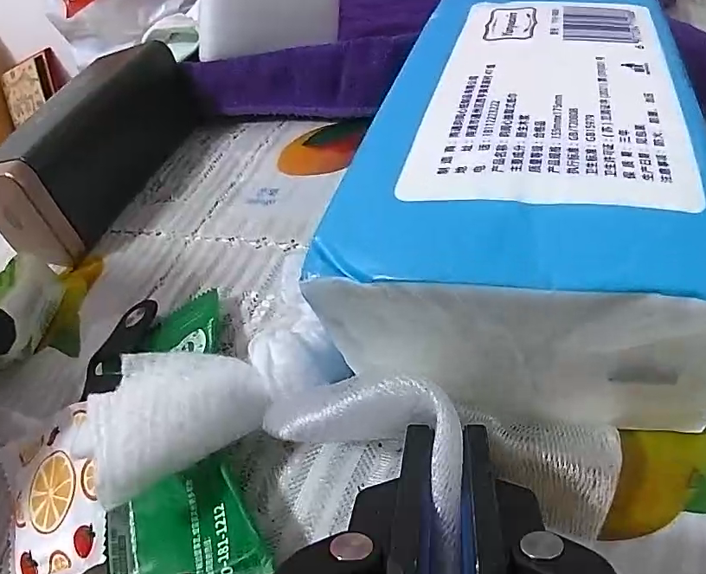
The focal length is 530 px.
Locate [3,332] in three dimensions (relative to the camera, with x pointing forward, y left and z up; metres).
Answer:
(0.188, 0.148, -0.017)

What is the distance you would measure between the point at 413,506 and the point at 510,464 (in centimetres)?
4.5

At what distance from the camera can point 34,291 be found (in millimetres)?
209

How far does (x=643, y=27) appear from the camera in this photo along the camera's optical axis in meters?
0.14

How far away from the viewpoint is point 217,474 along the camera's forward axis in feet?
0.43

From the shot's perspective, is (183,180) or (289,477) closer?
(289,477)

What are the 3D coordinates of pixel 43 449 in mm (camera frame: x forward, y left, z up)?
(159, 111, -54)

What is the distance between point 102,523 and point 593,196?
14.9 centimetres

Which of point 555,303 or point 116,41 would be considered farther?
point 116,41

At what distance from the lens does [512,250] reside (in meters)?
0.09

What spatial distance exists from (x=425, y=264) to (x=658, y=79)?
0.277ft

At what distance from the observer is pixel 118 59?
0.27 meters

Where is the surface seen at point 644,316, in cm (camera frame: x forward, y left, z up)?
(8.3, -5.0, -0.5)

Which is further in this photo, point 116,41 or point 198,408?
point 116,41

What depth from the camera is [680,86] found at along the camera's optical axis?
112 millimetres

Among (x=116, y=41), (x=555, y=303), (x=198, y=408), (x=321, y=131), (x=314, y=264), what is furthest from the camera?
(x=116, y=41)

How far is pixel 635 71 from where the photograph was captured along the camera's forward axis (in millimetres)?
120

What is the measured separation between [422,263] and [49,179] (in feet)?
0.68

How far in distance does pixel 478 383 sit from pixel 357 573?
58 mm

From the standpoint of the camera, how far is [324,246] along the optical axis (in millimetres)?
109

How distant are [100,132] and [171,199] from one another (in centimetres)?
5.3

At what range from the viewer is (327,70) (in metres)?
0.24

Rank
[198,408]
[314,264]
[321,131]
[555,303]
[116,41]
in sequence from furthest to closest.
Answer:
1. [116,41]
2. [321,131]
3. [198,408]
4. [314,264]
5. [555,303]
